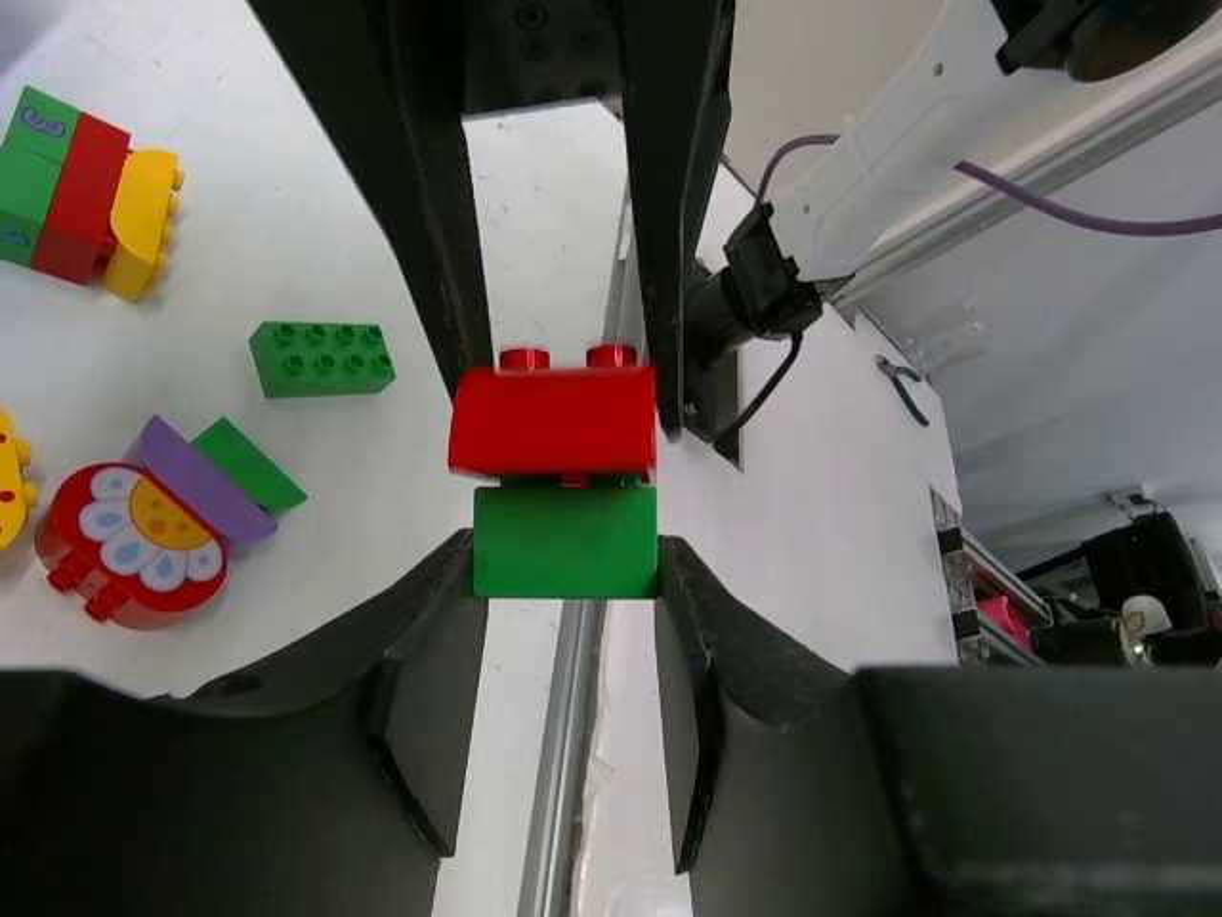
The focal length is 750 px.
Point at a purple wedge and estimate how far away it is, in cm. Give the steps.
Position in the image: (191, 476)
Edges: (141, 436), (257, 542)
Span in the image = √((257 − 141)² + (542 − 436)²) = 157 px
Physical span ≈ 5.8 cm
Distance = focal length × physical span ÷ span in the image = 750 × 5.8 ÷ 157 = 27.7 cm
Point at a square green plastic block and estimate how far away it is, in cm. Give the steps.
Position in the image: (566, 541)
Edges: (474, 537), (657, 537)
Span in the image = 657 − 474 = 183 px
Physical span ≈ 3.1 cm
Distance = focal length × physical span ÷ span in the image = 750 × 3.1 ÷ 183 = 12.7 cm
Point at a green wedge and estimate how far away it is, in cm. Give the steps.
Position in the image: (251, 465)
Edges: (207, 428), (291, 509)
Span in the image = √((291 − 207)² + (509 − 428)²) = 117 px
Physical span ≈ 4.6 cm
Distance = focal length × physical span ÷ span in the image = 750 × 4.6 ÷ 117 = 29.5 cm
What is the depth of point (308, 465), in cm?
35.9
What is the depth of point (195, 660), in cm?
29.4
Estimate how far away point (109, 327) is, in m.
0.32
